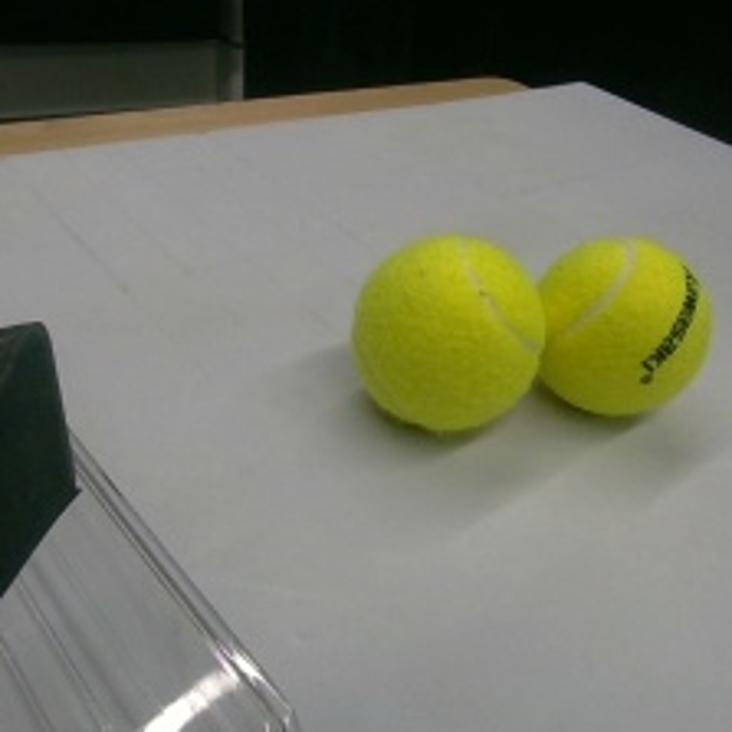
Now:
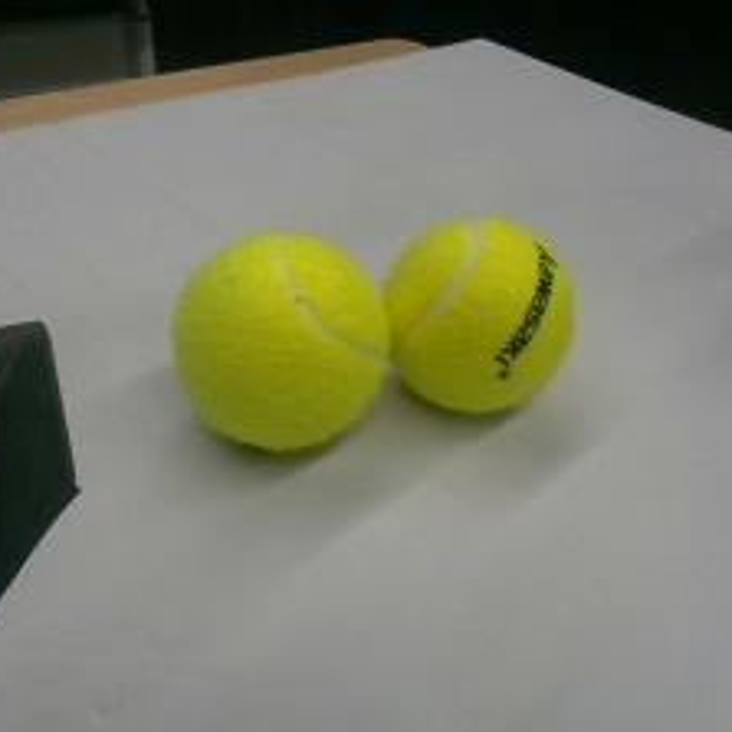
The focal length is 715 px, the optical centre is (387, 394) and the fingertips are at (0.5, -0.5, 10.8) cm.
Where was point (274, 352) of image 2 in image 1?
[458, 338]
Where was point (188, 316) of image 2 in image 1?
[377, 302]
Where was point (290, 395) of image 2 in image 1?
[467, 378]
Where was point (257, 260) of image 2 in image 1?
[444, 257]
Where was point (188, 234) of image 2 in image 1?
[334, 239]
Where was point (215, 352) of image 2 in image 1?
[403, 334]
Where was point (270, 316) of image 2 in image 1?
[457, 306]
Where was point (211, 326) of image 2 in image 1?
[402, 311]
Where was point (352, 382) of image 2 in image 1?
[517, 372]
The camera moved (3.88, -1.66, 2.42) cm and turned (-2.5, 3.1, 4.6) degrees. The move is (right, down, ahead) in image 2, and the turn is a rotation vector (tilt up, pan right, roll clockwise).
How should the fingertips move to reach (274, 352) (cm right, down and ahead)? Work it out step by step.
Match in image 1: (458, 338)
Lens distortion: small
With the camera's turn undone = (458, 338) rotated by (2.5, -3.1, -4.6) degrees = (413, 303)
Shift in x = 413 - 274 = 139 px
Pixels from centre = 413 - 387 = 26 px
Depth = (focal length · move right - pixels from centre · move ahead) / shift = (715 · 3.88 - 26 · 2.42) / 139 = (2774.2 - 62.92) / 139 = 2711.28 / 139 = 19.5 cm
Right of the camera = (x - centre x) · depth / focal length = (274 - 387) · 19.5 / 715 = -3.1 cm
Down from the camera = (y - centre y) · depth / focal length = (352 - 394) · 19.5 / 715 = -1.1 cm
Offset = (right, down, depth) - fingertips = (-3.1, -1.1, 19.5) - (0.5, -0.5, 10.8) = (-3.6, -0.6, 8.7) cm
Between the fingers? no
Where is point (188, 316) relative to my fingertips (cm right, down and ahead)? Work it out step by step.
Match in image 1: (377, 302)
Lens distortion: small
With the camera's turn undone = (377, 302) rotated by (2.5, -3.1, -4.6) degrees = (329, 273)
Shift in x = 329 - 188 = 141 px
Pixels from centre = 329 - 387 = -58 px
Depth = (focal length · move right - pixels from centre · move ahead) / shift = (715 · 3.88 - (-58) · 2.42) / 141 = (2774.2 - (-140.36)) / 141 = 2914.56 / 141 = 20.7 cm
Right of the camera = (x - centre x) · depth / focal length = (188 - 387) · 20.7 / 715 = -5.8 cm
Down from the camera = (y - centre y) · depth / focal length = (316 - 394) · 20.7 / 715 = -2.3 cm
Offset = (right, down, depth) - fingertips = (-5.8, -2.3, 20.7) - (0.5, -0.5, 10.8) = (-6.3, -1.8, 9.9) cm
Between the fingers? no
